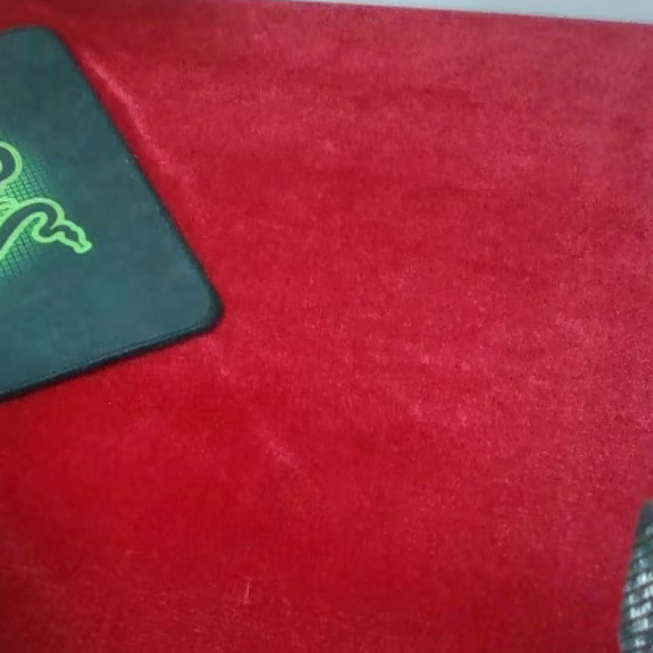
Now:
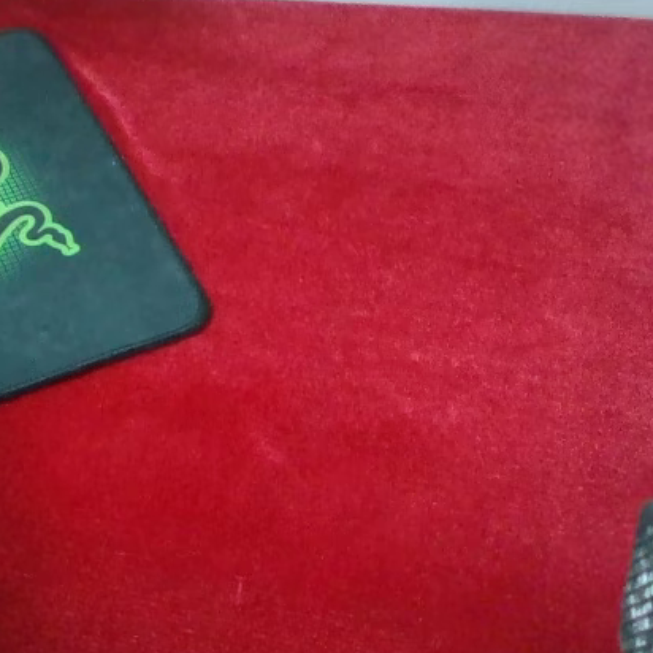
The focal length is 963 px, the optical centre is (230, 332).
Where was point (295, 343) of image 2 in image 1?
[306, 344]
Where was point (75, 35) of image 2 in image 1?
[89, 33]
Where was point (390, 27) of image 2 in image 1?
[404, 29]
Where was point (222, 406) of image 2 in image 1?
[232, 406]
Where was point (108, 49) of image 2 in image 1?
[122, 48]
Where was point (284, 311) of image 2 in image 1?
[295, 312]
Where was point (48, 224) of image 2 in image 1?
[60, 221]
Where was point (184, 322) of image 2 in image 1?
[195, 321]
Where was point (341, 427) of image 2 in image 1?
[351, 429]
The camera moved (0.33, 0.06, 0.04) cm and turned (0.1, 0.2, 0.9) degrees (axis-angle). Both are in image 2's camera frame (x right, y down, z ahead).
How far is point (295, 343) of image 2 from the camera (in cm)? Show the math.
In image 1: (306, 344)
Lens distortion: small
Without the rotation = (306, 344) rotated by (-0.1, -0.2, -0.9) degrees = (303, 345)
Shift in x = 303 - 295 = 8 px, too small to triangulate
Depth ≈ 46.5 cm
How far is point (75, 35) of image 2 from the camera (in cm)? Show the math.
In image 1: (89, 33)
Lens distortion: small
Without the rotation = (89, 33) rotated by (-0.1, -0.2, -0.9) degrees = (81, 37)
Shift in x = 81 - 75 = 6 px, too small to triangulate
Depth ≈ 62.1 cm
